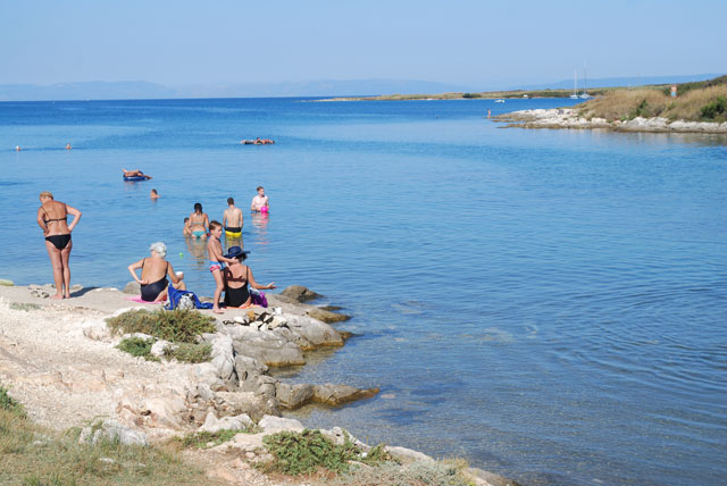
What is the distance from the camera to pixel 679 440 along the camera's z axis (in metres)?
9.95

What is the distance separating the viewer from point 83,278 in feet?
61.2

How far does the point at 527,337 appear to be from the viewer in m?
14.3

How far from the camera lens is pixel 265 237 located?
24.5m

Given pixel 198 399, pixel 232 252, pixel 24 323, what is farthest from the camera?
pixel 232 252

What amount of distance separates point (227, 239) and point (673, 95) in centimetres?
6194

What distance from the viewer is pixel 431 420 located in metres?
10.7

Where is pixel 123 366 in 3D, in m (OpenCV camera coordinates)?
(-3.36, 1.73, 10.79)

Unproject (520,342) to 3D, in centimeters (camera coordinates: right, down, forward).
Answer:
(286, 181, 1402)

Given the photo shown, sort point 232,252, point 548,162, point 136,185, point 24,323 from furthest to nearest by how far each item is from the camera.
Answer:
point 548,162 → point 136,185 → point 232,252 → point 24,323

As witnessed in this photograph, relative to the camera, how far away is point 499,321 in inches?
600

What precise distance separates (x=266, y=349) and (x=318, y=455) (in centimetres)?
574

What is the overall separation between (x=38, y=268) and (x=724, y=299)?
1642 centimetres

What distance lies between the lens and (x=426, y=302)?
658 inches

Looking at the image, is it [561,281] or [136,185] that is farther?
[136,185]

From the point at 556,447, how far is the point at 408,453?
7.40 feet

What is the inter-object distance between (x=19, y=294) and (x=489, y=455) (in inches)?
369

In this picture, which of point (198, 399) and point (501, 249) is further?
point (501, 249)

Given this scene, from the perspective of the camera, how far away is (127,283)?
17.7 metres

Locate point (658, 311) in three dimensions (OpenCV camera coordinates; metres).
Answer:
(5.90, 1.37, 15.41)

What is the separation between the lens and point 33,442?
23.8 feet

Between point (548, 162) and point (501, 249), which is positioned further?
point (548, 162)

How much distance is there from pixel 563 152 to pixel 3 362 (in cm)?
4741
